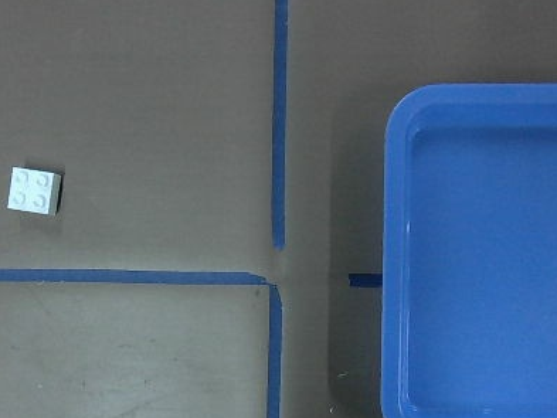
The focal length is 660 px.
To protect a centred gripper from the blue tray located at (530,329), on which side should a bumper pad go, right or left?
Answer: right
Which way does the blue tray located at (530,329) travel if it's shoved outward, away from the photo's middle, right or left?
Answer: right
